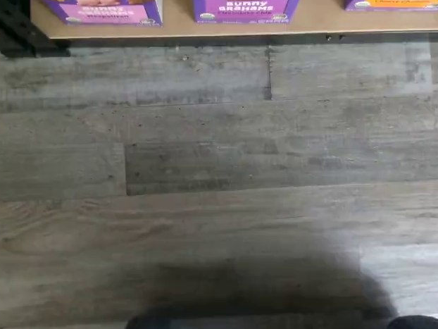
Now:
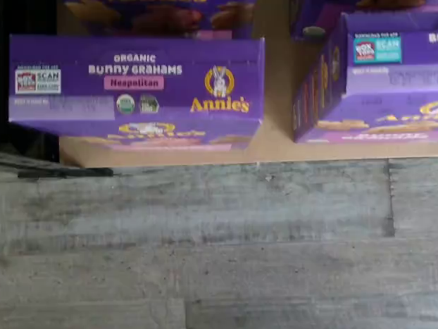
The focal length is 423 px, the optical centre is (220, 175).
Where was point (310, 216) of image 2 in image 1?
[213, 86]
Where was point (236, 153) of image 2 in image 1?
[155, 28]
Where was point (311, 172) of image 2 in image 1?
[215, 55]
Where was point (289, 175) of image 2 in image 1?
[199, 56]
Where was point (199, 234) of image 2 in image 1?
[134, 98]
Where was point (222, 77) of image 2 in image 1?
out of view
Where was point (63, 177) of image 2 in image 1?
[33, 55]
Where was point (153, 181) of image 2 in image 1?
[101, 60]
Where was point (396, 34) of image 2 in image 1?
out of view
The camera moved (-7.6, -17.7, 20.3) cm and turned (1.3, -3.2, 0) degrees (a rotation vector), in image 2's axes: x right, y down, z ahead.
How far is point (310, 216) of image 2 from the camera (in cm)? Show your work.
Match in image 1: (213, 86)
Lens distortion: small
Without the rotation = (213, 86) rotated by (-1.3, 3.2, 0) degrees = (237, 96)
Parallax in y = 96 - 216 = -120 px
Pixels from centre = 96 - 175 = -79 px
Depth = (focal length * move down - pixels from centre * move ahead) / parallax = (423 * (-17.7) - (-79) * 20.3) / (-120) = (-7487.1 - (-1603.7)) / (-120) = -5883.4 / (-120) = 49.0 cm
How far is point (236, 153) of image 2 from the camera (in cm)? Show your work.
Match in image 1: (155, 28)
Lens distortion: small
Without the rotation = (155, 28) rotated by (-1.3, 3.2, 0) degrees = (179, 40)
Parallax in y = 40 - 153 = -113 px
Pixels from centre = 40 - 175 = -135 px
Depth = (focal length * move down - pixels from centre * move ahead) / parallax = (423 * (-17.7) - (-135) * 20.3) / (-113) = (-7487.1 - (-2740.5)) / (-113) = -4746.6 / (-113) = 42.0 cm
